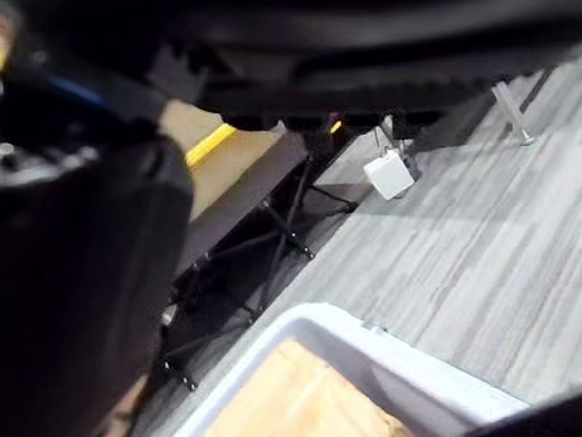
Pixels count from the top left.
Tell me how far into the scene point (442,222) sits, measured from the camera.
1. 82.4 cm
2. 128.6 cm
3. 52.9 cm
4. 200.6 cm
2.

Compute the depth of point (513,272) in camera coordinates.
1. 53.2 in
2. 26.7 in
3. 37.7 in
3.

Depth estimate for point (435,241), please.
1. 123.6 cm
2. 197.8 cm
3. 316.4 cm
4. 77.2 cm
1.

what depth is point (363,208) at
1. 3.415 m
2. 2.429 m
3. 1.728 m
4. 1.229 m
3.

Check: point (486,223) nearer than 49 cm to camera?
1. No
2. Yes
1.

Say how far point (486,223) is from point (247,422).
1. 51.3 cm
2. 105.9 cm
2.

